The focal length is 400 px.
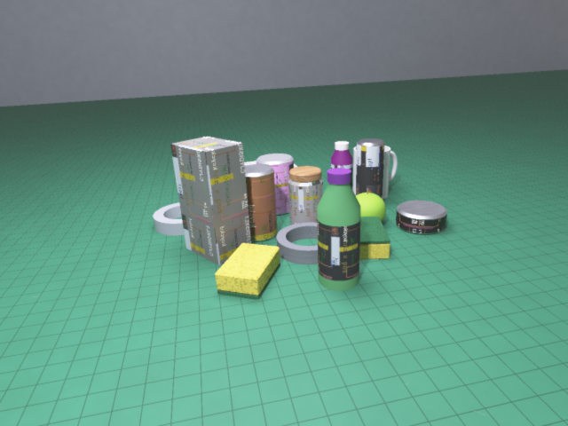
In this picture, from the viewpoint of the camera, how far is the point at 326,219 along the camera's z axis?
19.65 inches

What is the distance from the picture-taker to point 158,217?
2.427 feet

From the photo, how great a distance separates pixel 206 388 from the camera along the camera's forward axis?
38.4cm

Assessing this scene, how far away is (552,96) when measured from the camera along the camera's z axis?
7.481 feet

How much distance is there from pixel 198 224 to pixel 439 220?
0.398 meters

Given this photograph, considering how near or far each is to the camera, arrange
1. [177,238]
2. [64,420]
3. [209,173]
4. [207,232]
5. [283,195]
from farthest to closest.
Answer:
[283,195] > [177,238] > [207,232] > [209,173] > [64,420]

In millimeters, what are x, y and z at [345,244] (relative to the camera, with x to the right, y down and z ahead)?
(79, 40, 504)

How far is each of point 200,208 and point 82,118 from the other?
6.902ft

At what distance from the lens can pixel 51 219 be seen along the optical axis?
2.702 feet

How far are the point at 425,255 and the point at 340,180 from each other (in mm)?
220

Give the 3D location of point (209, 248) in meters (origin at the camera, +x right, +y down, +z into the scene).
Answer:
(-0.116, 0.054, 0.612)

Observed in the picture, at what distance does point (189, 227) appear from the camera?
63.8 centimetres

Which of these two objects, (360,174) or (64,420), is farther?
(360,174)

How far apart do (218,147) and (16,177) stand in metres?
0.912

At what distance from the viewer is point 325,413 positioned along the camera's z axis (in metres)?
0.351

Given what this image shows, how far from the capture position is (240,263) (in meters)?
0.545

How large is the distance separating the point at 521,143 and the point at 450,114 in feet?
2.049

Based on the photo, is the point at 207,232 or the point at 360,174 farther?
the point at 360,174

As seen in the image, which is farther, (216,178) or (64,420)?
(216,178)

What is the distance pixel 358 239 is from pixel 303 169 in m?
0.228

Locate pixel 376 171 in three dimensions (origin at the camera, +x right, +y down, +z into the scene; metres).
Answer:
(0.178, -0.079, 0.761)

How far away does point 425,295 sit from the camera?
51.1 cm

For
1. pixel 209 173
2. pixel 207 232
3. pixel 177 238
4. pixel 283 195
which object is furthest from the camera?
pixel 283 195
